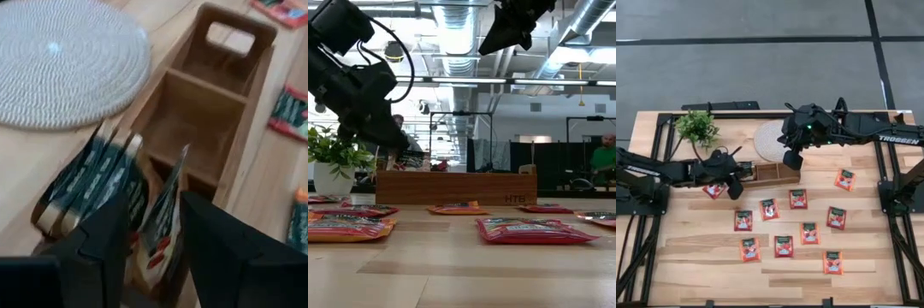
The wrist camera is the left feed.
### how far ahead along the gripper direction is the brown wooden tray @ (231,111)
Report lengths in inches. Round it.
Around 4 inches

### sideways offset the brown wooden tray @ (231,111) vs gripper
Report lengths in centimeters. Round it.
Right by 7 centimeters

